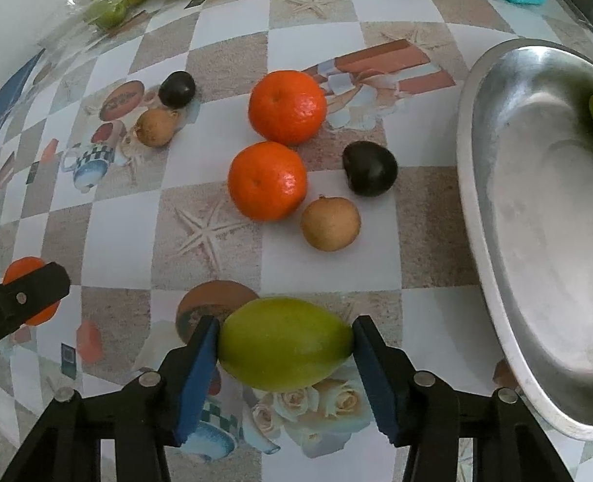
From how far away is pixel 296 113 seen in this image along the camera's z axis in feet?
0.432

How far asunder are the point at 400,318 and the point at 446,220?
5.3 centimetres

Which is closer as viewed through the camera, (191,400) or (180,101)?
(191,400)

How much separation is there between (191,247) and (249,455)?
0.117 metres

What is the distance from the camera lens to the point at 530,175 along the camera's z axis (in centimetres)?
12.7

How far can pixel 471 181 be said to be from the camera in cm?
10.4

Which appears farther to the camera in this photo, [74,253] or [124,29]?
[124,29]

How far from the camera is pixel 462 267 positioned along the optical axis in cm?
12.8

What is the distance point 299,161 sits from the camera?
13.0 centimetres

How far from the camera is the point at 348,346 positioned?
0.107m

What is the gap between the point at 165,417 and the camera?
0.059 m

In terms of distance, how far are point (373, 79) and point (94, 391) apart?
10.69 inches

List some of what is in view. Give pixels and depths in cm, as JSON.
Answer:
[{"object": "mango", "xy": [284, 343], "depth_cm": 9.9}, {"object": "tray", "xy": [499, 300], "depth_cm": 9.2}]

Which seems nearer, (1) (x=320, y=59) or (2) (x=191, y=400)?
(2) (x=191, y=400)

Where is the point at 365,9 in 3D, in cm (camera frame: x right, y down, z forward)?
(5.5, -17.6, 17.4)

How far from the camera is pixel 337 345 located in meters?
0.103

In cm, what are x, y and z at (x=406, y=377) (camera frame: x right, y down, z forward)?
(3.1, 3.8, 7.4)

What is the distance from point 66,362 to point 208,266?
14.4 cm
